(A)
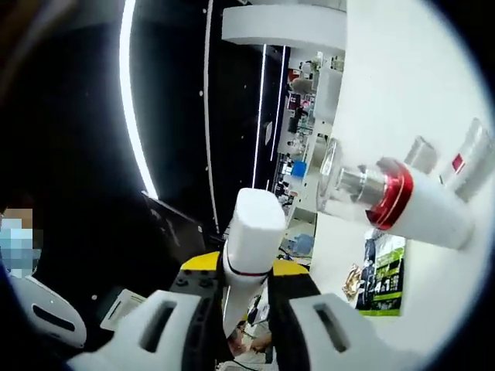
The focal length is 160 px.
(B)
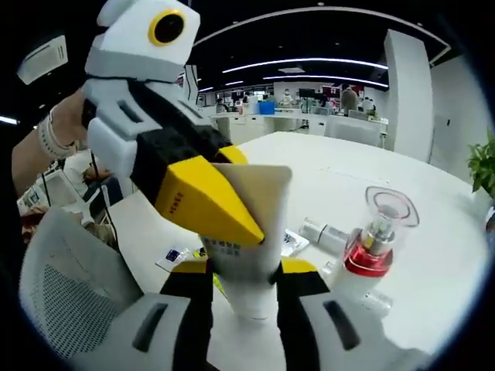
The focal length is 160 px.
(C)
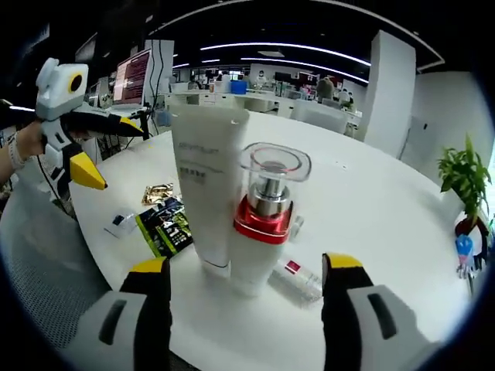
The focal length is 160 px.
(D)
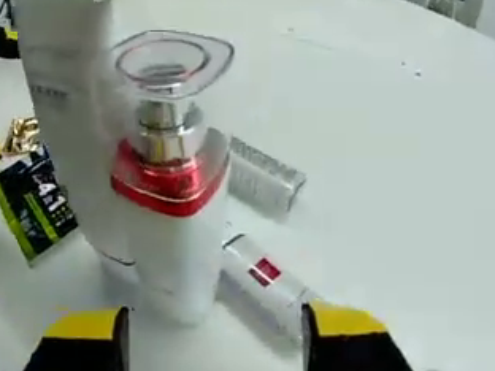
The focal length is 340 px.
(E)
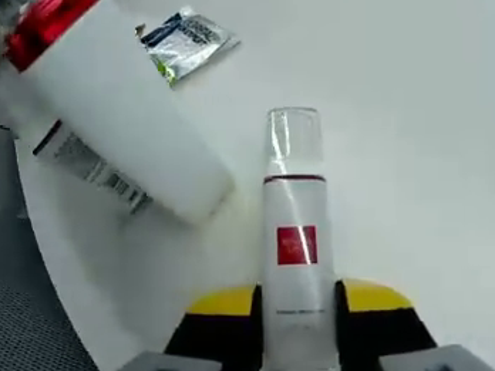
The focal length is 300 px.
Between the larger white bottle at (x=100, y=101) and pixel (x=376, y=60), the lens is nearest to the larger white bottle at (x=100, y=101).
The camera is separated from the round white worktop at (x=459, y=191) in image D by 0.30 m.
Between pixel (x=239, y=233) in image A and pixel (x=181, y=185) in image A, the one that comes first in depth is pixel (x=239, y=233) in image A.
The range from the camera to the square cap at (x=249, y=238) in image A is 0.07 m.
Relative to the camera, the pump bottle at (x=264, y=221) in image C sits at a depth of 0.09 m.
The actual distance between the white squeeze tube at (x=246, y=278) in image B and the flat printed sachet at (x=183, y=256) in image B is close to 0.20 m.
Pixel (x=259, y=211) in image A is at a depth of 0.08 m.
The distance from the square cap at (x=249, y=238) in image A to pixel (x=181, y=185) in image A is 2.90 m.
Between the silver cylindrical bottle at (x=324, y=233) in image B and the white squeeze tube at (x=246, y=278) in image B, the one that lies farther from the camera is the silver cylindrical bottle.
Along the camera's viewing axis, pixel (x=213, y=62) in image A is 2.26 m out.
